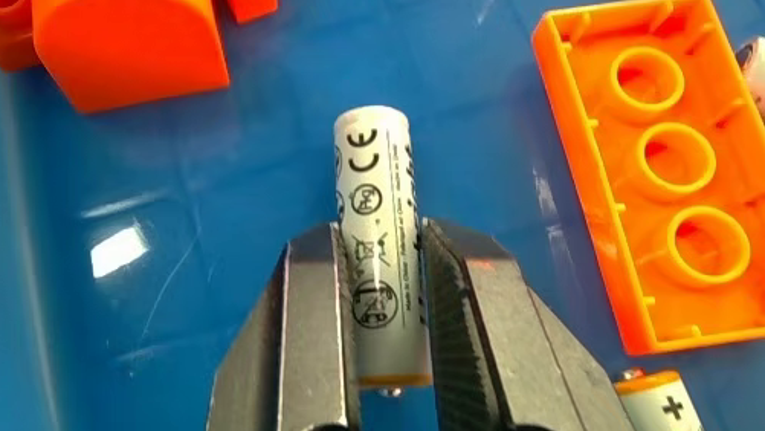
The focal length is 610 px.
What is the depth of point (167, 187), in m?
0.120
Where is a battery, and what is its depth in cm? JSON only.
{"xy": [379, 217], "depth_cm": 10.0}
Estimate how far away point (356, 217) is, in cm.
10.1
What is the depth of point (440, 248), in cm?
8.7
